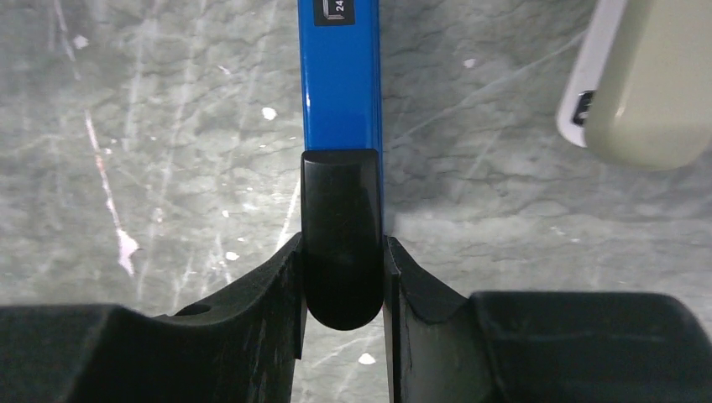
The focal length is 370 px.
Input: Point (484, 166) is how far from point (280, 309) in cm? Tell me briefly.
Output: 11.6 cm
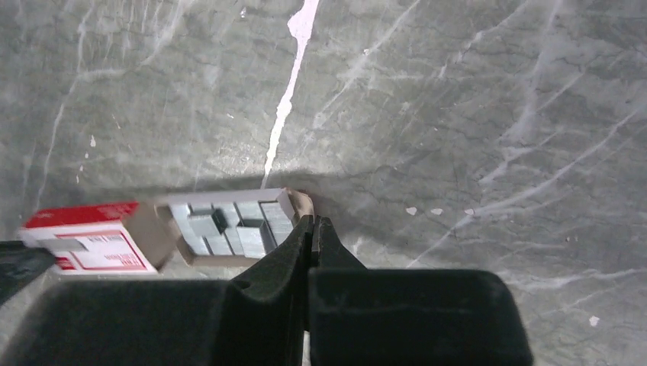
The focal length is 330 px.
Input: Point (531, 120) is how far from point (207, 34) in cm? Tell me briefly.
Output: 13.7 cm
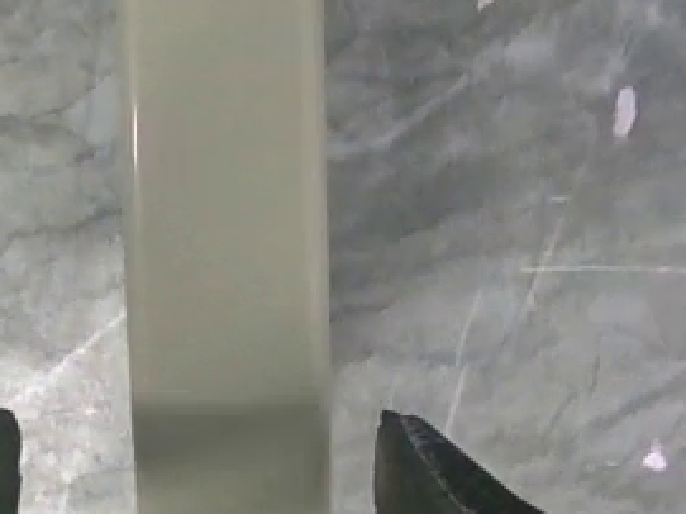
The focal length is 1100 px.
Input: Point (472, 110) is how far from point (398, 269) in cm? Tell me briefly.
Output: 3.1 cm
